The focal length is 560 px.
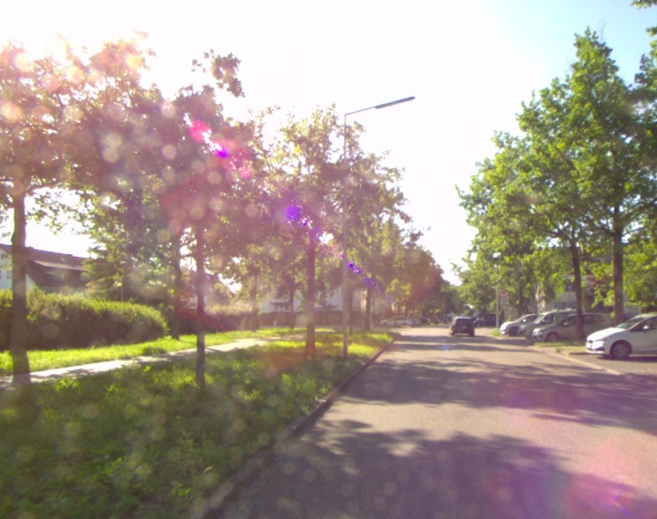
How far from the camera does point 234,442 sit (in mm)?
6339

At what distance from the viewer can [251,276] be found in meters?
38.9

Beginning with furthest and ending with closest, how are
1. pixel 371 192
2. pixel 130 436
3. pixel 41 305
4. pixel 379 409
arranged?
pixel 41 305 > pixel 371 192 > pixel 379 409 > pixel 130 436

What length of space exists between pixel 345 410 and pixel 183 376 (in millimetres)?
5311

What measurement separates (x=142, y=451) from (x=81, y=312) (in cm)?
2191

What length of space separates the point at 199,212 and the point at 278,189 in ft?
33.5

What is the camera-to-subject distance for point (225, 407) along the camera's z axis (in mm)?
9202

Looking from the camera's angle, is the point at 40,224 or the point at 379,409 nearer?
the point at 379,409

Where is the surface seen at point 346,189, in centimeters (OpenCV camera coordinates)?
(78, -229, 1906)

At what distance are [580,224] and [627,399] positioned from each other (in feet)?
46.0

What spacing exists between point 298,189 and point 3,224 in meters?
10.2

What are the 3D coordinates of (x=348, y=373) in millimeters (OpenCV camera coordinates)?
(635, 2995, 14470)

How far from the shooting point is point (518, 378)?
13449 millimetres

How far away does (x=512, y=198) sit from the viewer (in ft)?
71.7

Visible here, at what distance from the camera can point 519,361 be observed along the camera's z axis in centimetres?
1827

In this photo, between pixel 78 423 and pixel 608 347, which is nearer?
pixel 78 423

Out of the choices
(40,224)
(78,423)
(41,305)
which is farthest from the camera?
(41,305)

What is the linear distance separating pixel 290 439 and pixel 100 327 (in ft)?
71.0

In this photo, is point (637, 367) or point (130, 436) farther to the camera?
point (637, 367)

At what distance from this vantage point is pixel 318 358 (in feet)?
62.4

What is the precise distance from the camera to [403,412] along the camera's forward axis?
30.6ft

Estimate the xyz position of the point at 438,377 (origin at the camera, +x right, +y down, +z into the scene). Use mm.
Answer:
(2996, 3099, 14198)

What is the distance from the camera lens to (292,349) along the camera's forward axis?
22.3 meters
